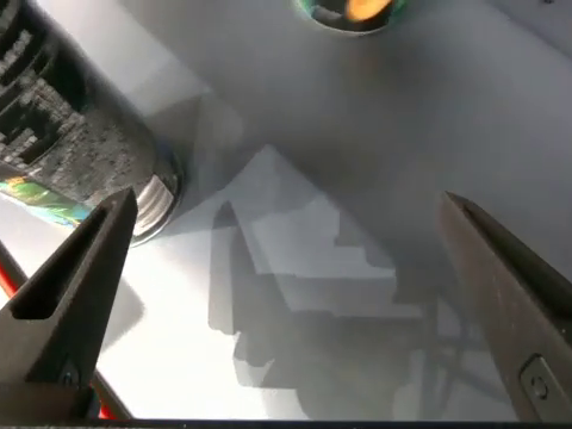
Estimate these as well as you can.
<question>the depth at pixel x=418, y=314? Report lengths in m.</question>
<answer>Around 0.201 metres.</answer>
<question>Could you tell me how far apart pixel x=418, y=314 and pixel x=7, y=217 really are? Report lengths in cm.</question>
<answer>Somewhere around 22.6 centimetres.</answer>
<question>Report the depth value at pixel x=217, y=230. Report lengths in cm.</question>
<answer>About 21.1 centimetres.</answer>
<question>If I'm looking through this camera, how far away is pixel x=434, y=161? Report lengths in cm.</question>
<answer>22.6 centimetres from the camera.</answer>
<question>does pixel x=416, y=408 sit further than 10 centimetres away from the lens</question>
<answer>yes</answer>
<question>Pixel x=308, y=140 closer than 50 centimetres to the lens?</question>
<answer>yes</answer>
